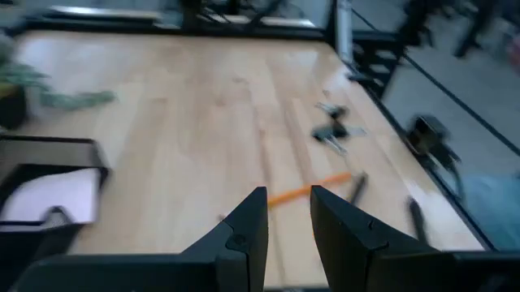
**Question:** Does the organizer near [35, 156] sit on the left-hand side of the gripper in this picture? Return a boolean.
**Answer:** True

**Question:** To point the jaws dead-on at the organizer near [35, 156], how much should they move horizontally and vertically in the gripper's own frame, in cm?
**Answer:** left by 26.8, then down by 5.4

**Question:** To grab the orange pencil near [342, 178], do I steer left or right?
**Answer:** right

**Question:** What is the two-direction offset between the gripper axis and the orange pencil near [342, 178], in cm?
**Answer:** right by 9.4, then down by 9.8

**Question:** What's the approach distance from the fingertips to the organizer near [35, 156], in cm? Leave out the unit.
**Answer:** 17.6

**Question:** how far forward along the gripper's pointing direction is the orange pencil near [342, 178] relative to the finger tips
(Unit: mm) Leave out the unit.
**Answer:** 214

